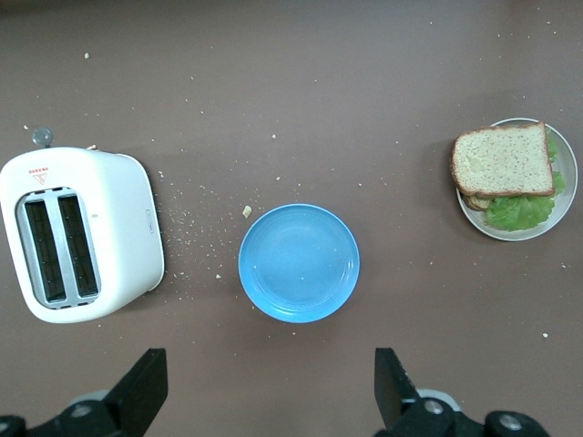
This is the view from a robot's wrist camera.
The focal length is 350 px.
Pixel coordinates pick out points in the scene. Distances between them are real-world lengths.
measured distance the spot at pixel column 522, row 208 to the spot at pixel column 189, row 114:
22.0 in.
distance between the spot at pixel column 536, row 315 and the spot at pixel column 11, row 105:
37.5 in.
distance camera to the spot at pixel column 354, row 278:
22.8 in.
